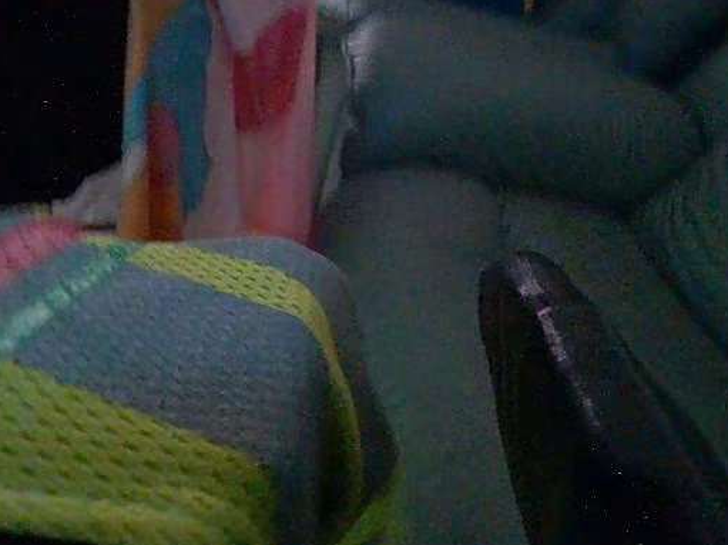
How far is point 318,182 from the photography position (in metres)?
0.74

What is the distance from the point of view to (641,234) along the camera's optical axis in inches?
32.00

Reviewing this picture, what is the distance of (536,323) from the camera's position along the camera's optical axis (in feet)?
0.25

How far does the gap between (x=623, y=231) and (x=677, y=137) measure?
171 mm

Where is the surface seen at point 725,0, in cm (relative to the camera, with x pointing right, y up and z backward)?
(59.1, 44.5, -92.1)

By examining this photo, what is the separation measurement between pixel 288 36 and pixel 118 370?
62.5cm

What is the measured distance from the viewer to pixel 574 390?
6.4 cm

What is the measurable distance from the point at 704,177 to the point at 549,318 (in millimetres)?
844

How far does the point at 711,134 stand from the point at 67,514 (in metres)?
0.97

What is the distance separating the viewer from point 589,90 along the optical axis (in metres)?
0.80

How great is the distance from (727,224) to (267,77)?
59.9 centimetres

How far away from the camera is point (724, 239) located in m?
0.73

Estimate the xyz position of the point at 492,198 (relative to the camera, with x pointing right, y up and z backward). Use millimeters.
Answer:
(165, 96, -744)

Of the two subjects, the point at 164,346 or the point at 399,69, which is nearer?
the point at 164,346

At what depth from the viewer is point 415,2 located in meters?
0.79

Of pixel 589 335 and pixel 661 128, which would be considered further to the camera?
pixel 661 128

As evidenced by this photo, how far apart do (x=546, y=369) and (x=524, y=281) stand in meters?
0.02

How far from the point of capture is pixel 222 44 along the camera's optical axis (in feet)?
1.73

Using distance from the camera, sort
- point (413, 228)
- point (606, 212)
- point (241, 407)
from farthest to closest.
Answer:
point (606, 212) > point (413, 228) > point (241, 407)

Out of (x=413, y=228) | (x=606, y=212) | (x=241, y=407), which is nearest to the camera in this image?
(x=241, y=407)

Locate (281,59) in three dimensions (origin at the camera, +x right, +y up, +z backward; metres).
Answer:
(-0.091, 0.235, -0.623)

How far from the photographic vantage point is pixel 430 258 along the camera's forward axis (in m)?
0.62

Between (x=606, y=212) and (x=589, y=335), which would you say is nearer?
(x=589, y=335)
